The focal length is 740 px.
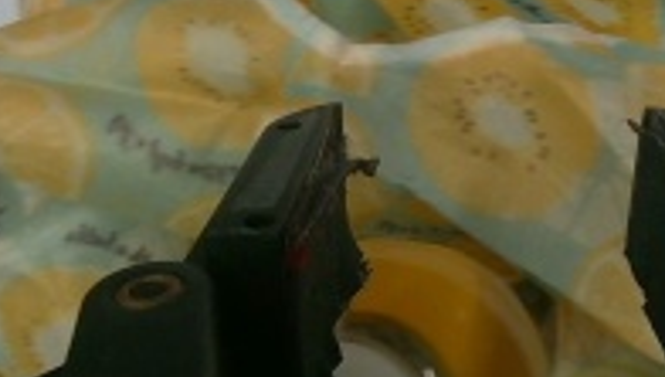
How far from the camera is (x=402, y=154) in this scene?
183 mm

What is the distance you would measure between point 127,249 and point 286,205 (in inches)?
6.17

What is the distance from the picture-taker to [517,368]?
127 millimetres

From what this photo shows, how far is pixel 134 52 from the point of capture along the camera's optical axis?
0.203 metres

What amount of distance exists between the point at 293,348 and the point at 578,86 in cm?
12.5

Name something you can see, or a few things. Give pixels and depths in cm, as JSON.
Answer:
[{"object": "cloth", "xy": [45, 127], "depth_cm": 20.0}]

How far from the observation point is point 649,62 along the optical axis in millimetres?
184

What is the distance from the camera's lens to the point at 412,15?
19.7 centimetres

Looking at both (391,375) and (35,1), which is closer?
(391,375)

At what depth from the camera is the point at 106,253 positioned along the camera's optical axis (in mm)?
225

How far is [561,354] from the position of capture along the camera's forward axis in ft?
0.709

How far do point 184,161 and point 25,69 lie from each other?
0.048 m

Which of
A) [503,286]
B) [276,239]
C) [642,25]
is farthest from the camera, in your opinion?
[642,25]

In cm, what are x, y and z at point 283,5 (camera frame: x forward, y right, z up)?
(19.4, -1.2, 4.8)

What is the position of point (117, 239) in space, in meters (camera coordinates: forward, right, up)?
(0.224, -0.061, -0.014)

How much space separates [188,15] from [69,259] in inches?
3.09

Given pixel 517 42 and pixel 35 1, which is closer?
pixel 517 42

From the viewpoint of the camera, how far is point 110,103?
0.663 ft
